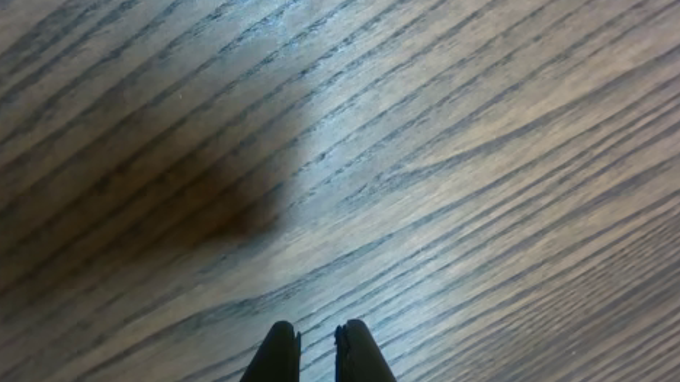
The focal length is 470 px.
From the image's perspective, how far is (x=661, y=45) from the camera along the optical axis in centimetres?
13.9

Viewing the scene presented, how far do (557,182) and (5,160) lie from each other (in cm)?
14.5

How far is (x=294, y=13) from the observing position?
11.3 centimetres

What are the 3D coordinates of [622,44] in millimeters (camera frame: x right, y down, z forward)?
(79, -41, 136)

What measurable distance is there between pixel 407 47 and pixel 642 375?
0.444 ft

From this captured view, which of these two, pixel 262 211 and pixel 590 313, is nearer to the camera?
pixel 262 211

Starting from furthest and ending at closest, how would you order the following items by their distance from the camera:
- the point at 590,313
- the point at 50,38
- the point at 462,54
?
the point at 590,313
the point at 462,54
the point at 50,38

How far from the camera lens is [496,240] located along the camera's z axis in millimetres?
139

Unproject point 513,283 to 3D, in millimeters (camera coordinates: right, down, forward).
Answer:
(51, 27, 143)

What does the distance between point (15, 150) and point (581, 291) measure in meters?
0.162

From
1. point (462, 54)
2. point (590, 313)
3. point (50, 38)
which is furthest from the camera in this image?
point (590, 313)

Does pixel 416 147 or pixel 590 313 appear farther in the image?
pixel 590 313

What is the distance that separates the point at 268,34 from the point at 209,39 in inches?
0.55

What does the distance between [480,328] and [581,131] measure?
0.065 m

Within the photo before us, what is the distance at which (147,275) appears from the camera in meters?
0.117

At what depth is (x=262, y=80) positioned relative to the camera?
11.5cm

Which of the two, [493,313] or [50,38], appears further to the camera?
[493,313]

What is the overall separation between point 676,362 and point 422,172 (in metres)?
0.116

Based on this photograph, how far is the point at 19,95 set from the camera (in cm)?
10.2

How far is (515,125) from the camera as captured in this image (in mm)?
133

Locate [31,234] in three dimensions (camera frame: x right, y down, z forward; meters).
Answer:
(-0.074, 0.011, 0.109)

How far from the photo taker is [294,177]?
12.1 cm

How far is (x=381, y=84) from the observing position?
0.122 m
